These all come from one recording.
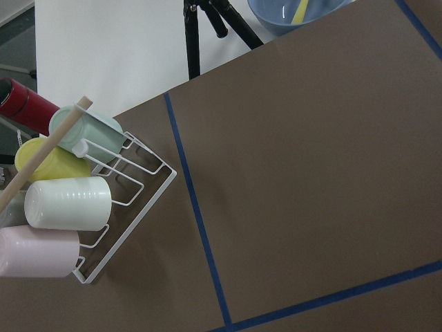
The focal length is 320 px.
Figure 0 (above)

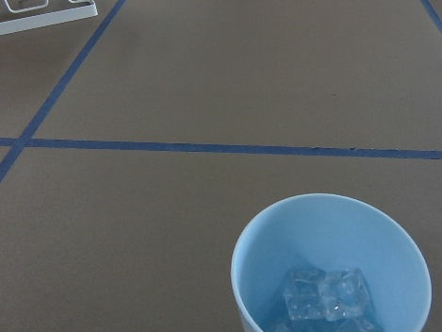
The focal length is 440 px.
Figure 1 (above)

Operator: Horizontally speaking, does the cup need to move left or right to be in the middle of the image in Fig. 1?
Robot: left
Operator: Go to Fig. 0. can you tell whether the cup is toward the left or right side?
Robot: left
